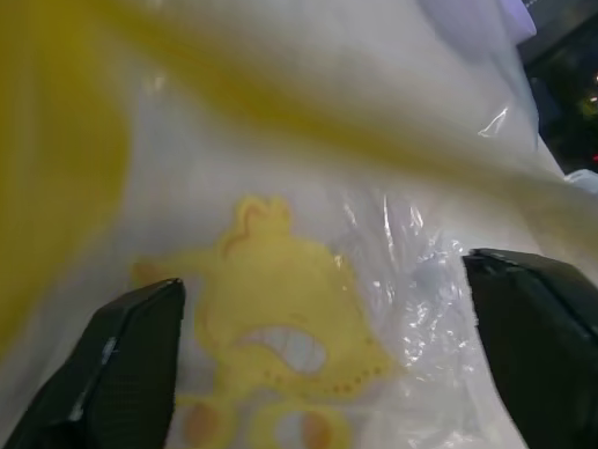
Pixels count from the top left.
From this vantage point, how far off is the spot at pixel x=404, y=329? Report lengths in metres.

Approximately 0.158 meters

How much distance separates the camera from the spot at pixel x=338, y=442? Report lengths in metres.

Approximately 0.119 meters

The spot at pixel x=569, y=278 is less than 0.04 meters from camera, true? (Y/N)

N

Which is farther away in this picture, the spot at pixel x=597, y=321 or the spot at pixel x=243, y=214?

The spot at pixel x=243, y=214

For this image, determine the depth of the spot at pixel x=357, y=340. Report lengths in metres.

Approximately 0.142 meters

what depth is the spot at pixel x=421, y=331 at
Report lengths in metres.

Approximately 0.162 meters

